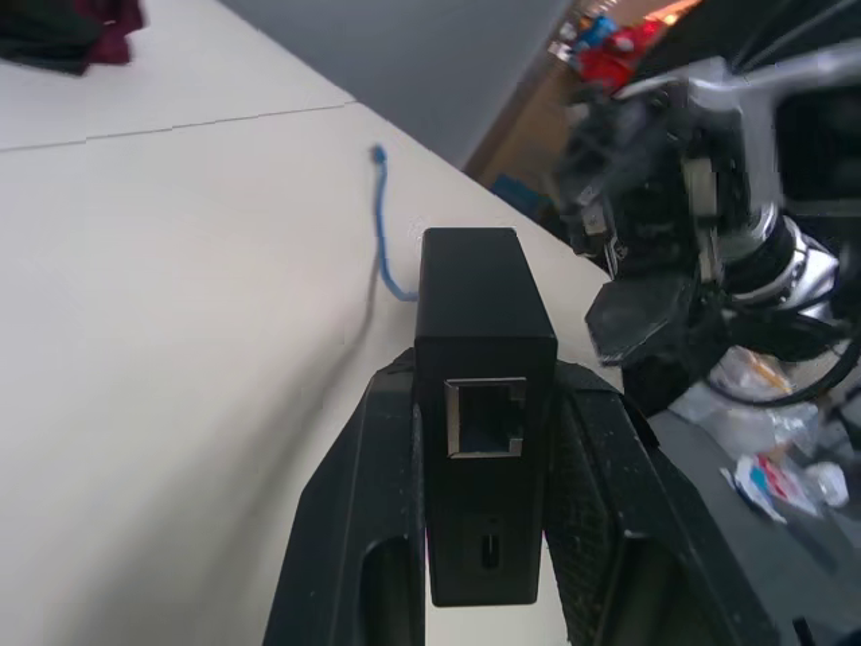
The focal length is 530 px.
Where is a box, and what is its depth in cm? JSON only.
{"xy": [484, 405], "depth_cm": 7.6}
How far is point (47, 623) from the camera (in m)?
0.136
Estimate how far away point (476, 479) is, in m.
0.081
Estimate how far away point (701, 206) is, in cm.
16.8
